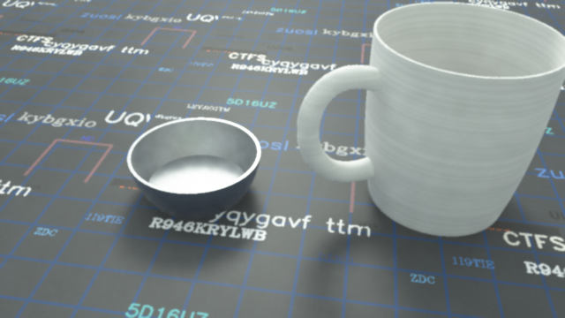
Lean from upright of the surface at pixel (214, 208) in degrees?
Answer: About 23 degrees
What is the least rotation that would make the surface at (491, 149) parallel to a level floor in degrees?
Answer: About 88 degrees
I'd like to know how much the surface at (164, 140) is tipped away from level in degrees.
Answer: About 74 degrees
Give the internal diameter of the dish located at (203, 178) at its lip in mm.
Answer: About 62 mm
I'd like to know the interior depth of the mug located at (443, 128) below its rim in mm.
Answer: About 77 mm
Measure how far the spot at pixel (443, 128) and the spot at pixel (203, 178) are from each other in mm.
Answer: About 127 mm
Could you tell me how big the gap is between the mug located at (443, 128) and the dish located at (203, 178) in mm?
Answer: About 25 mm
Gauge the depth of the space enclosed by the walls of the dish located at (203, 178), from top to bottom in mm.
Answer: About 19 mm
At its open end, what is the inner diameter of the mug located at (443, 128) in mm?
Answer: About 80 mm
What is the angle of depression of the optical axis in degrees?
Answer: About 35 degrees
